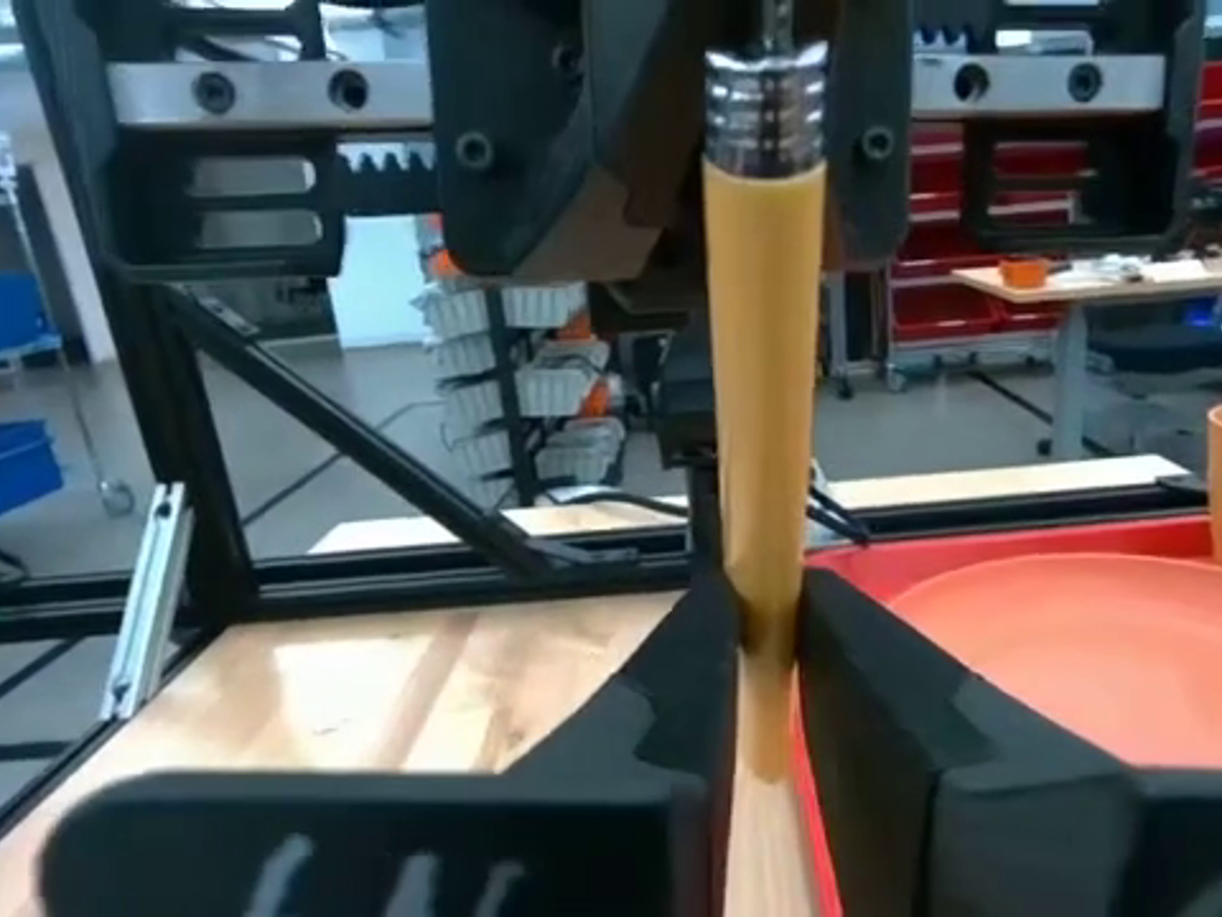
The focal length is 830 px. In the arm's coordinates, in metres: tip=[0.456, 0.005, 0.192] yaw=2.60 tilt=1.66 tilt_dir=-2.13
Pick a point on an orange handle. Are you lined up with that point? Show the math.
Orange handle: pixel (762, 548)
Where the gripper would land, going straight down: (754, 603)
Gap right in the image ≈ 0.000 m
Gap up in the image ≈ -0.014 m (as if seen from straight overhead; perspective puts the point's pixel above the landing spot)
Image right, in the arm's axes = (cos(yaw), sin(yaw)) = (cos(2.60), sin(2.60)) = (-0.857, 0.516)
Image up, in the arm's axes = (-sin(yaw), cos(yaw)) = (-0.516, -0.857)
Move = gap right × image right + gap up × image up = 0.000 × (-0.857, 0.516) + (-0.014) × (-0.516, -0.857) = (0.007, 0.012) m
Goal = tip + move = (0.456, 0.005) + (0.007, 0.012) = (0.463, 0.017) m
Distance to move = √(0.007² + 0.012²) = 0.014 m
Lined up (within 0.02 m)? 0.014 < 0.02, so yes
